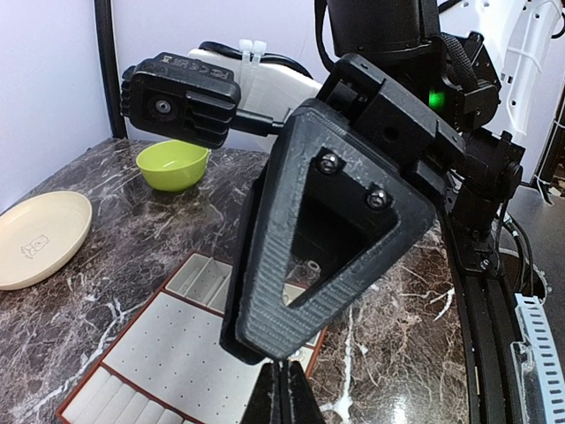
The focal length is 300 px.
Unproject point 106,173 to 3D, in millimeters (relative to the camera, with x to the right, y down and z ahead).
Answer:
(-310, -73, 496)

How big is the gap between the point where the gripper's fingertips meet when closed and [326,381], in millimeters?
154

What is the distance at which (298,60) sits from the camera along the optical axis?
1.676ft

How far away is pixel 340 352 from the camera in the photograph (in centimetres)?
24.0

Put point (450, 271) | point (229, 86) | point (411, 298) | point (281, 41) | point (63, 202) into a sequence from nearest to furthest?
point (229, 86) → point (411, 298) → point (450, 271) → point (63, 202) → point (281, 41)

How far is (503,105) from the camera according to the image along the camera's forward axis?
0.832 feet

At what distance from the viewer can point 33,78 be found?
0.43 meters

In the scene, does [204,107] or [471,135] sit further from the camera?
[471,135]

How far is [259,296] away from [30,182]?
2.091 feet

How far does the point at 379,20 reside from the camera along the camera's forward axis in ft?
0.42

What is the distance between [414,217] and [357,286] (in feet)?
0.12

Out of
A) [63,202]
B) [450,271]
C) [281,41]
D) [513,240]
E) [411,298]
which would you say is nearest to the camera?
[411,298]

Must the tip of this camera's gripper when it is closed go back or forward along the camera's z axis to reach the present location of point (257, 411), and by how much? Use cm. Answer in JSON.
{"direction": "back", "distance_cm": 2.8}

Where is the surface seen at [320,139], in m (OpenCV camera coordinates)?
(0.016, -0.026, 0.103)

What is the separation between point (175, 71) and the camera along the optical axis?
116mm

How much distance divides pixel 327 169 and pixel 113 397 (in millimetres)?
217

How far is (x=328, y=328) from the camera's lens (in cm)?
26.0

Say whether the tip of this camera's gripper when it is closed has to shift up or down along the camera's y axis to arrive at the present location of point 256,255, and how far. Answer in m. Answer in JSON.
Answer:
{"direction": "up", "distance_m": 0.042}

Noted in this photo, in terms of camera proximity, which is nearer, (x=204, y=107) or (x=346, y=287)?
(x=346, y=287)

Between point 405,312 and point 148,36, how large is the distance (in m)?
0.70

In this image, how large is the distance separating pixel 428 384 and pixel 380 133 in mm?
221

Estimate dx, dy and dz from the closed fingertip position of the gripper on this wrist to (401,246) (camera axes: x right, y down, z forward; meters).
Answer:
(0.042, -0.043, 0.007)

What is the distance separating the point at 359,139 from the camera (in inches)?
4.33

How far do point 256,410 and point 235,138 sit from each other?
58.5cm

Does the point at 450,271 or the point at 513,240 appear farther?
the point at 513,240

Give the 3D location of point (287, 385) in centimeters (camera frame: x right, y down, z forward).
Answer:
(0.3, 4.8, 7.6)

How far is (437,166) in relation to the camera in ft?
0.35
